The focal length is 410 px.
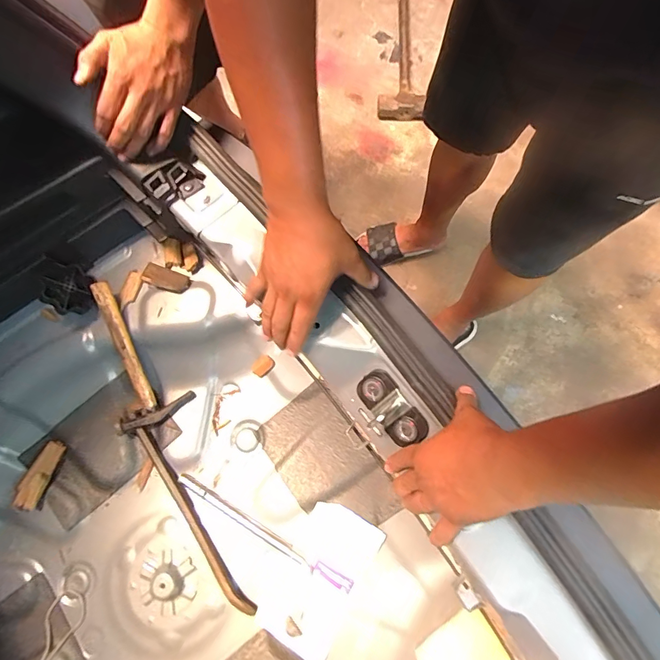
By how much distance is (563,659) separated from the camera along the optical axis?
0.400 m

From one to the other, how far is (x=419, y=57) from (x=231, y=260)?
1220 mm

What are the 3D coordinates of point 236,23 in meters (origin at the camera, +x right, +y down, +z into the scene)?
(-0.077, -0.253, 0.339)

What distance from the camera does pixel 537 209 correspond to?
597mm

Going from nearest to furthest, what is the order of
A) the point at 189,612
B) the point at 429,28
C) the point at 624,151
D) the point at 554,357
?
the point at 624,151 → the point at 189,612 → the point at 554,357 → the point at 429,28

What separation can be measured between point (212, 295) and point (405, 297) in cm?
31.4

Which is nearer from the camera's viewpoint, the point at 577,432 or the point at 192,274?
the point at 577,432

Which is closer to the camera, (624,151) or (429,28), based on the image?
(624,151)

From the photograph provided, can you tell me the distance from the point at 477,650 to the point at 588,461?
36.0cm

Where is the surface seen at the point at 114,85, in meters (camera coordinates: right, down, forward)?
(-0.250, -0.284, 0.475)

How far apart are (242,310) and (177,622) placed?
0.467m

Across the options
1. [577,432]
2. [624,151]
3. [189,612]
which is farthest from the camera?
[189,612]

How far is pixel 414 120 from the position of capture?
1.280 meters

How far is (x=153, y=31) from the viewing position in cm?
48.0

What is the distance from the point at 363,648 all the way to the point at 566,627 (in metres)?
0.282

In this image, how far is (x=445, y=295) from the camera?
1178mm

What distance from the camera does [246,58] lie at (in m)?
0.355

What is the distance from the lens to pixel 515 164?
1146mm

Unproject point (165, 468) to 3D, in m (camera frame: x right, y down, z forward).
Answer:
(-0.265, 0.223, 0.661)

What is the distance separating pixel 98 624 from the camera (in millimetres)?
606

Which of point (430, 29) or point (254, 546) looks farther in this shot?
point (430, 29)

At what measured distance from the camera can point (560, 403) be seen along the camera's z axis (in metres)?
1.068

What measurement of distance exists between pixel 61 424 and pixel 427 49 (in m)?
1.490
